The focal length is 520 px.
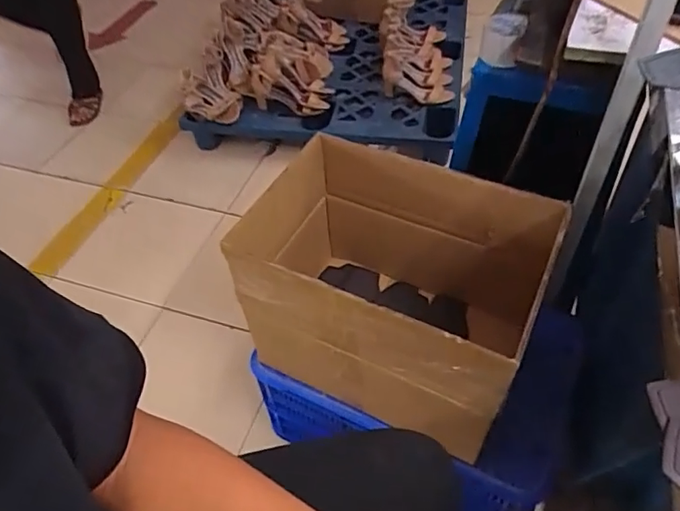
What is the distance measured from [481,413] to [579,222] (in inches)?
15.89

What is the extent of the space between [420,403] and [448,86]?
138.7 centimetres

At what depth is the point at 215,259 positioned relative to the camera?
6.048 ft

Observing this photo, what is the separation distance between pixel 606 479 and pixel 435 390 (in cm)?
52.1

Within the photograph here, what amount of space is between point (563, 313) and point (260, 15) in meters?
1.882

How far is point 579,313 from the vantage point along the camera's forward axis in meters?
1.058

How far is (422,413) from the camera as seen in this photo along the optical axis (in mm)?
832

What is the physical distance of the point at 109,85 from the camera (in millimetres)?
2333

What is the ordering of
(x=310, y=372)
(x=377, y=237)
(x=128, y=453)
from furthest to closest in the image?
(x=377, y=237), (x=310, y=372), (x=128, y=453)

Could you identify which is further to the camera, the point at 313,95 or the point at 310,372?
the point at 313,95

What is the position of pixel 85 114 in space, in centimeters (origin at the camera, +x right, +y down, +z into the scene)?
(-107.4, -59.5, 221.2)

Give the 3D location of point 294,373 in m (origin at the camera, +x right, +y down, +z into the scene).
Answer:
(-0.086, 0.222, 0.988)

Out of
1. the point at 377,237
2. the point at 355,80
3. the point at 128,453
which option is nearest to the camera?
the point at 128,453

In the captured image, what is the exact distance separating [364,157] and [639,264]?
0.551 m

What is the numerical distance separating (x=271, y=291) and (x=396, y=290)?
397 mm

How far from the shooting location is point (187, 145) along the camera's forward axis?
6.488 feet

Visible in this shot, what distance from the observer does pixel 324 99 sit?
1.874 m

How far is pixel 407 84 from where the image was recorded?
1.904 metres

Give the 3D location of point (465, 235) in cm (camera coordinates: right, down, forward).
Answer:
(23.0, -3.6, 95.7)

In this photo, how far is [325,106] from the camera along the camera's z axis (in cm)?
186.4

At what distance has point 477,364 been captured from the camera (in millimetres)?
663

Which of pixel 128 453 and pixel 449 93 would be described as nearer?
pixel 128 453

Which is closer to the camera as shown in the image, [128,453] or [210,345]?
[128,453]
